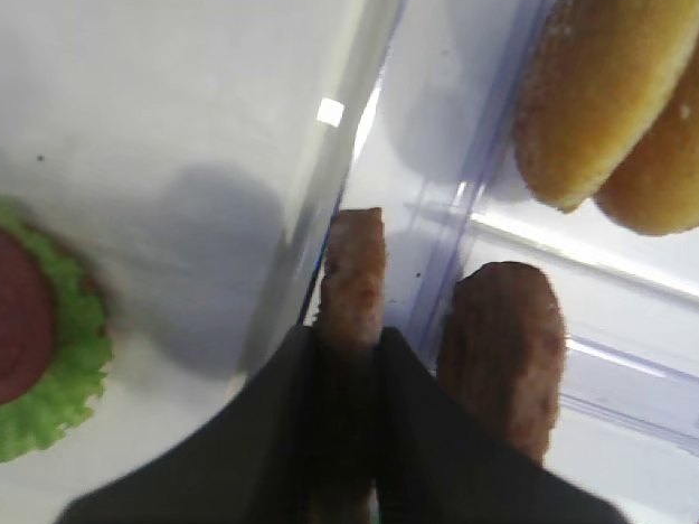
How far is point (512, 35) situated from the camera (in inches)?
9.19

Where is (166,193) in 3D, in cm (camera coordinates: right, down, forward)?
(-8.0, -3.0, 23.8)

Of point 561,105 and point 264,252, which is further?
point 264,252

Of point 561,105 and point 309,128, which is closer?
point 561,105

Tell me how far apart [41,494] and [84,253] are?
119 mm

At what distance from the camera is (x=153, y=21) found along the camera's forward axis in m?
0.226

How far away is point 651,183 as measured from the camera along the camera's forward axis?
168mm

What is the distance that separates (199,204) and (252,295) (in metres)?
0.047

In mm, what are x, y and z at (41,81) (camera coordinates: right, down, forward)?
(-129, -76, 228)

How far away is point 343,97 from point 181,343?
13.2 centimetres

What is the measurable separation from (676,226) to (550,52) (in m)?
0.067

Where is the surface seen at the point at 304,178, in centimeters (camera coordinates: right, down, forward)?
(-2.0, -3.7, 23.9)

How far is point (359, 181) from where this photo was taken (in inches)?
9.56

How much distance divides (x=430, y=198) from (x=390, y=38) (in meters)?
0.071

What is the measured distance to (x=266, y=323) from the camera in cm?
25.1

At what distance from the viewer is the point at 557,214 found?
0.816ft

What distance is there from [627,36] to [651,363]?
0.583 feet

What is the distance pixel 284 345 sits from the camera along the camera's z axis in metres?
0.107

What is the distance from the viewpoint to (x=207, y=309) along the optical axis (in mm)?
249

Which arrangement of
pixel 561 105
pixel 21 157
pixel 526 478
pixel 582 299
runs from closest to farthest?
pixel 526 478 < pixel 561 105 < pixel 21 157 < pixel 582 299

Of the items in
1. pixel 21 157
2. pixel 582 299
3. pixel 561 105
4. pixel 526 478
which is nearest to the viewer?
pixel 526 478

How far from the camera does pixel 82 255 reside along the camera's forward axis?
243 mm

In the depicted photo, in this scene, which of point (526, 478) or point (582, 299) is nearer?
point (526, 478)
